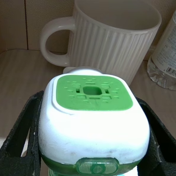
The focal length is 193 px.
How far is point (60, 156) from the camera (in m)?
0.08
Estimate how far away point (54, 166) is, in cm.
8.5
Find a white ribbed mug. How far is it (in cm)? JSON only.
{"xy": [115, 39], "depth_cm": 19.0}
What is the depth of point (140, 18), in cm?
24.6
